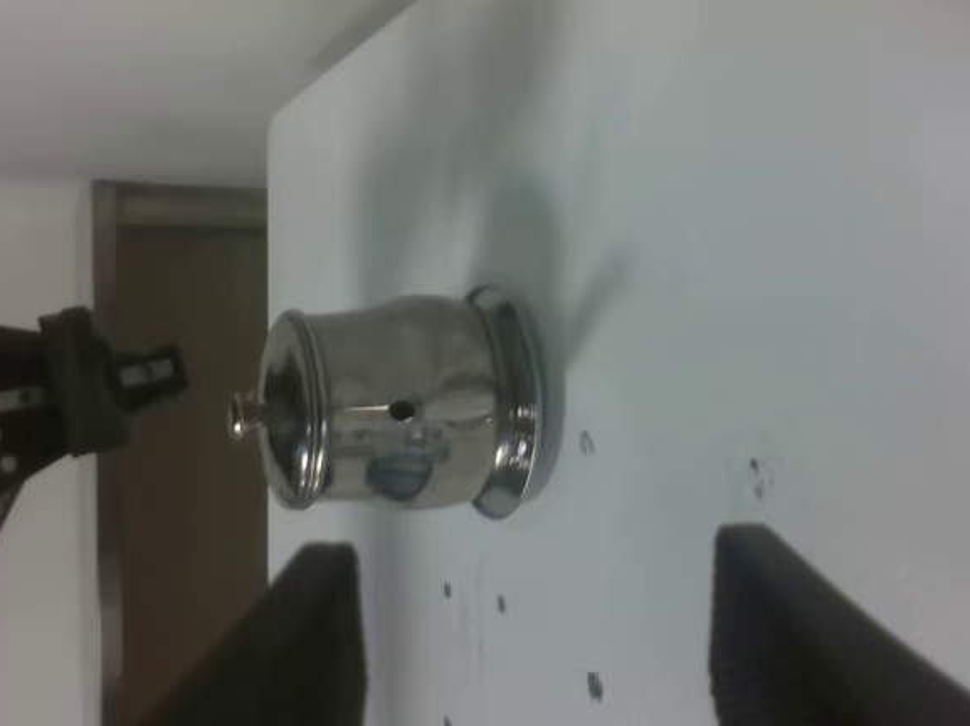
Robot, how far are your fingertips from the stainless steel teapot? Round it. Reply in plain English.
It measures 0.30 m.
